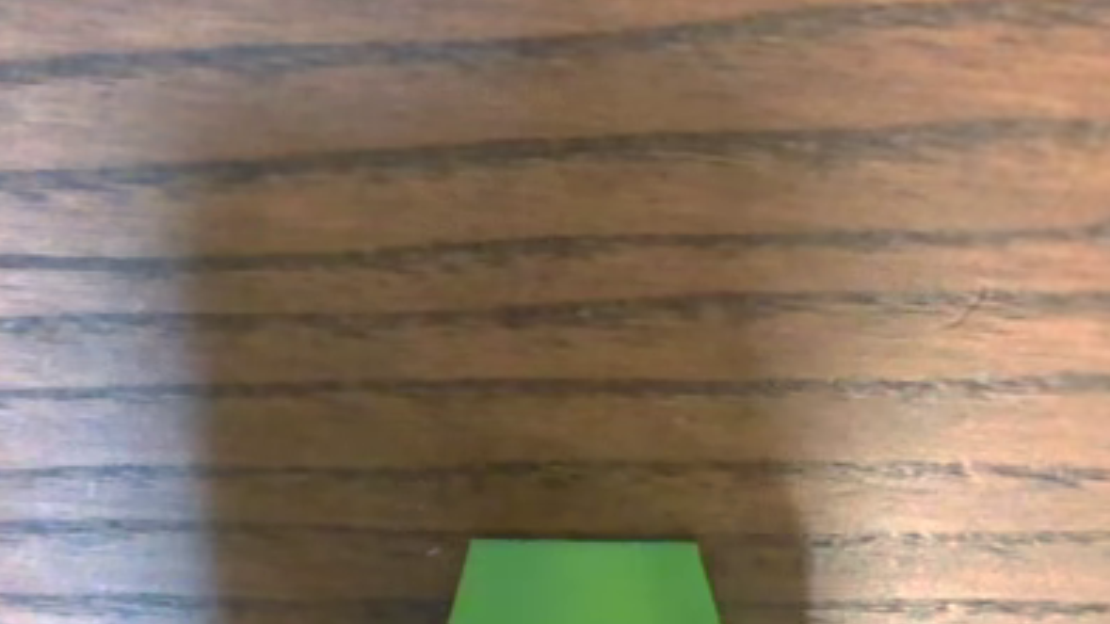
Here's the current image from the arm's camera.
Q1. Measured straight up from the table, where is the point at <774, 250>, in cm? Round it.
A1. The point at <774, 250> is 0cm above the table.

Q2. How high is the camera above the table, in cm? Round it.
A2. The camera is 11cm above the table.

